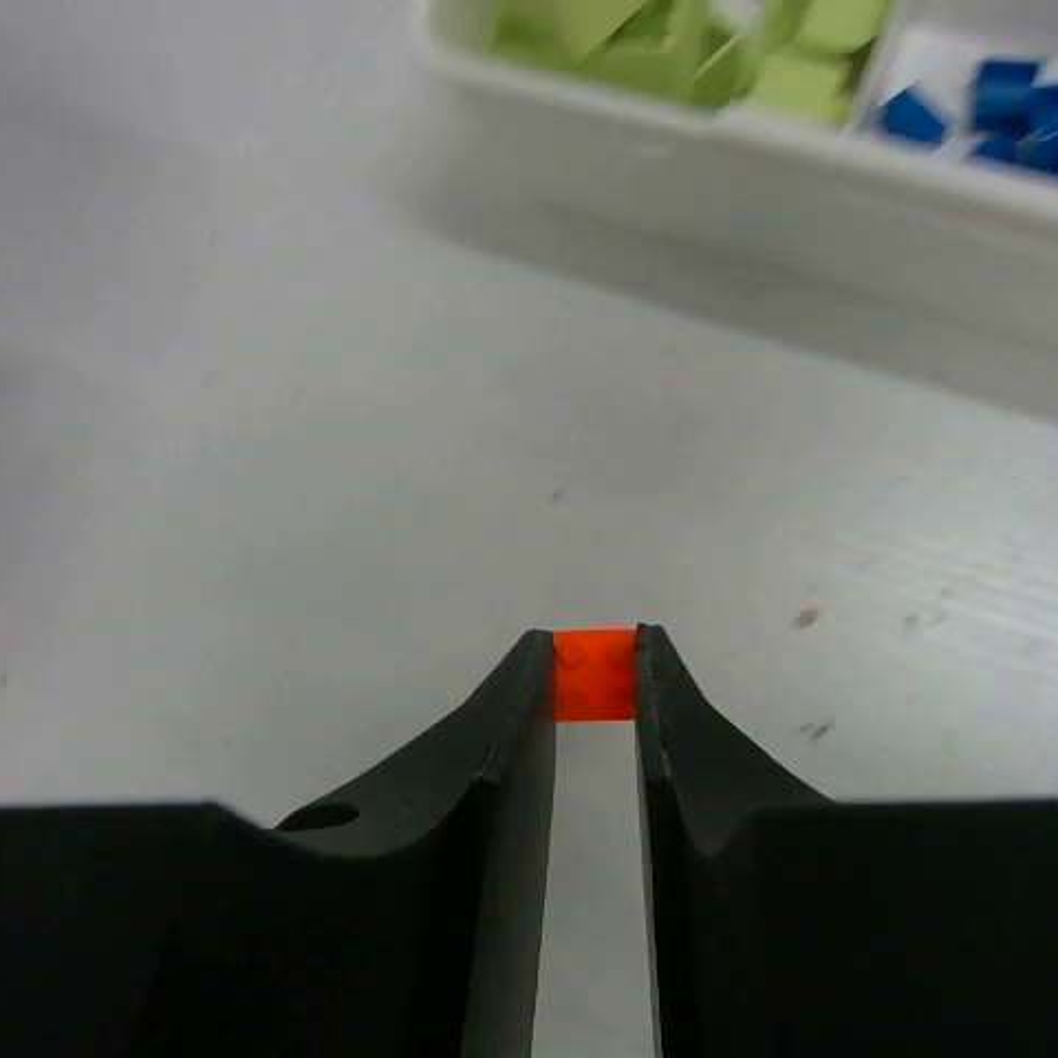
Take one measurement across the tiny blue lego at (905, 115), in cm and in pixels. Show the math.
True size ≈ 1.5 cm
Endpoints: (891, 100), (932, 144)
Size in pixels = √((932 − 891)² + (144 − 100)²) = 60 px
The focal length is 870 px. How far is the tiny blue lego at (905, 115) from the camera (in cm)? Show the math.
Depth = focal length × true size ÷ size in pixels = 870 × 1.5 ÷ 60 = 21.8 cm
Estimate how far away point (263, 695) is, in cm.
22.7
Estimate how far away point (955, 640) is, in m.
0.205
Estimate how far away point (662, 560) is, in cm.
21.9
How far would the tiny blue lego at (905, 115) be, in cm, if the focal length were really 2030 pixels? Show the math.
Depth = focal length × true size ÷ size in pixels = 2030 × 1.5 ÷ 60 = 50.8 cm
